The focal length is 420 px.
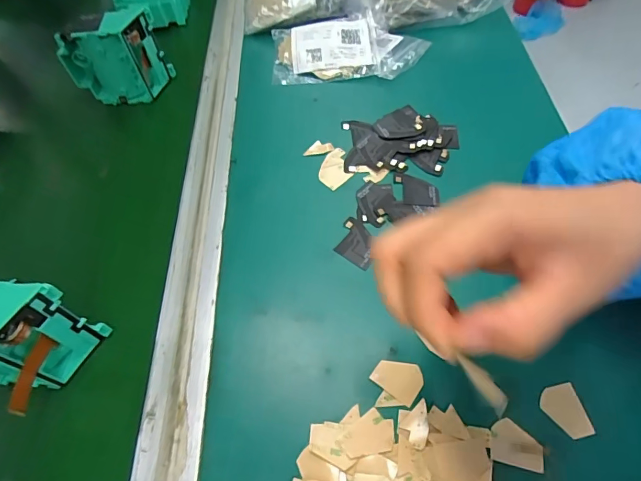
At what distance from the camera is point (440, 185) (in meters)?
0.341

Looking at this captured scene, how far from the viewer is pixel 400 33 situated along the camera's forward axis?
446 millimetres

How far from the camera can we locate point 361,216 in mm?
326

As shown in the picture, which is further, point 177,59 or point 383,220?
point 177,59

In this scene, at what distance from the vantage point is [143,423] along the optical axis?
0.865ft

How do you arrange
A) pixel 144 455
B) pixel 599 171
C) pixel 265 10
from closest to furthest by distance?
pixel 599 171, pixel 144 455, pixel 265 10

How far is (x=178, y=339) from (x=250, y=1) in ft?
1.225

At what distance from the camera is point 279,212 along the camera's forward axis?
33.0cm

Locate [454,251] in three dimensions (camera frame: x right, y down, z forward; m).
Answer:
(0.051, 0.004, 0.155)

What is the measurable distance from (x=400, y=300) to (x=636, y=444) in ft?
0.602

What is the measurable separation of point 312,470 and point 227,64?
0.382m

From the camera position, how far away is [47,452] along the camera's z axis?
265mm

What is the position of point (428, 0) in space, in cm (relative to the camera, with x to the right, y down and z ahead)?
(11.8, -26.2, 44.4)

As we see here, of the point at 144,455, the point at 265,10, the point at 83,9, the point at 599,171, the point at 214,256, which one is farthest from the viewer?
the point at 83,9

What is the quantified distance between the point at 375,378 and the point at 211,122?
274mm

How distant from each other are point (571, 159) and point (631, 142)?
3.2 centimetres

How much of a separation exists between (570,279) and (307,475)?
6.79 inches

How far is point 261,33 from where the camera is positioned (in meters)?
0.451

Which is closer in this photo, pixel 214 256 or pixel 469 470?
pixel 469 470

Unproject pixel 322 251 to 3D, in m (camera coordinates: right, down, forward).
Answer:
(0.002, 0.008, 0.314)

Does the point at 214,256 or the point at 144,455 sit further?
the point at 214,256

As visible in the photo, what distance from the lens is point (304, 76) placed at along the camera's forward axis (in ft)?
1.373

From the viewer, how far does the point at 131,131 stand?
18.95 inches
